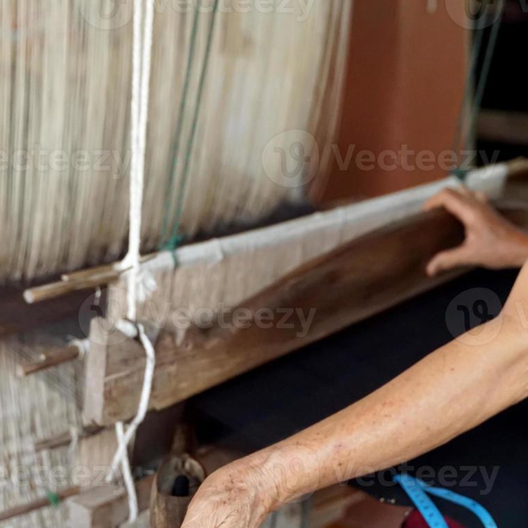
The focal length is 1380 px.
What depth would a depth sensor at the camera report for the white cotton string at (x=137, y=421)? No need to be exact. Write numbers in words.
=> one hundred forty-three centimetres
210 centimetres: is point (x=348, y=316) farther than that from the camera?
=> nope
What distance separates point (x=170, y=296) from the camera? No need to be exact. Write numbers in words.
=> one hundred forty-nine centimetres
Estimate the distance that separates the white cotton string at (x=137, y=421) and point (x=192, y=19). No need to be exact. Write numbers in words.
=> forty-six centimetres
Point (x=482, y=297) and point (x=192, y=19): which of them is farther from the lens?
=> point (x=482, y=297)
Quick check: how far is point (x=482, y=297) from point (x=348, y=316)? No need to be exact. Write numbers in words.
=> twenty-three centimetres
